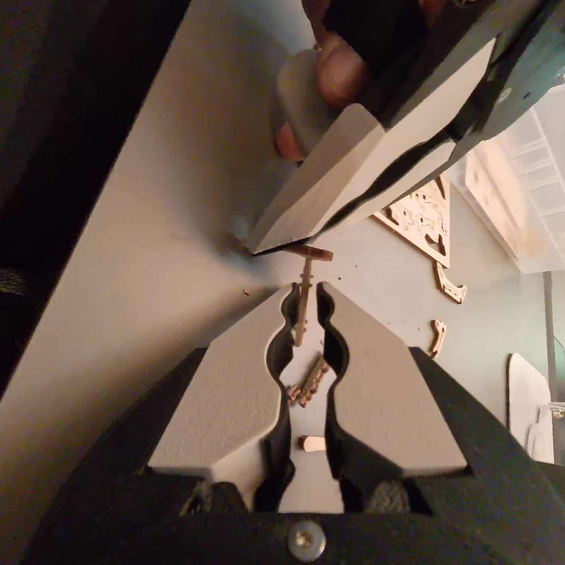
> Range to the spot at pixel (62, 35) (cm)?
That's 12.2 cm.
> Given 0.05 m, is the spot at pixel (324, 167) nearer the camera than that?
No.
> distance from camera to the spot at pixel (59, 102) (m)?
That's 0.117 m.
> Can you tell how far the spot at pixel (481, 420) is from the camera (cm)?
I'd estimate 6.6 cm.
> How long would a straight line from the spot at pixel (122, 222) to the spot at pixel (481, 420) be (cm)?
Around 12.4 cm.
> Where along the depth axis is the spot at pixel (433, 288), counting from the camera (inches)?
It's about 9.9 in away.
